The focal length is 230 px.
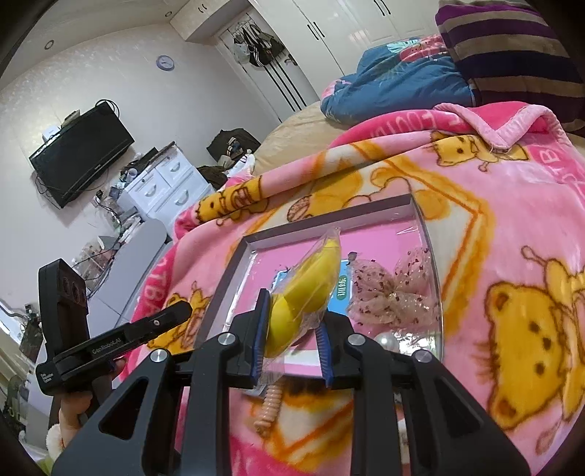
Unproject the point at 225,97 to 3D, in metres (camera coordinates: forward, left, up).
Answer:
(2.340, 0.844, 1.822)

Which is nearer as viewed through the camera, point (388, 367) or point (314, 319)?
point (388, 367)

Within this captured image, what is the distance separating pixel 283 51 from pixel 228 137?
5.063 ft

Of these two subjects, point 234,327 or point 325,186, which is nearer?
point 234,327

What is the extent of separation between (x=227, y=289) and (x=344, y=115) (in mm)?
627

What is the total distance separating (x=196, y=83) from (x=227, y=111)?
557 mm

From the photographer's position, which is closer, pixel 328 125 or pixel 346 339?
pixel 346 339

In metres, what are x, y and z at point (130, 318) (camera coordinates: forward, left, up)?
(0.920, 0.861, -0.411)

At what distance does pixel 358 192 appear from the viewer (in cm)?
39.7

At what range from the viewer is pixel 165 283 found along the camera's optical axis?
0.481 meters

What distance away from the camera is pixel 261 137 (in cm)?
288.6

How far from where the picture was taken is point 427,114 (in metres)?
0.346

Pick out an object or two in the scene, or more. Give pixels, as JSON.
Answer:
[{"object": "television", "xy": [80, 150]}]

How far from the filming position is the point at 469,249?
20.5 centimetres

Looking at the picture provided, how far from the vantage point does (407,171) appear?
354 millimetres

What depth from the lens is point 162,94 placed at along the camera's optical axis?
157.5cm

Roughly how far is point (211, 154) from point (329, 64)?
1.628m

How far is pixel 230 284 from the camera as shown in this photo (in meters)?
0.366
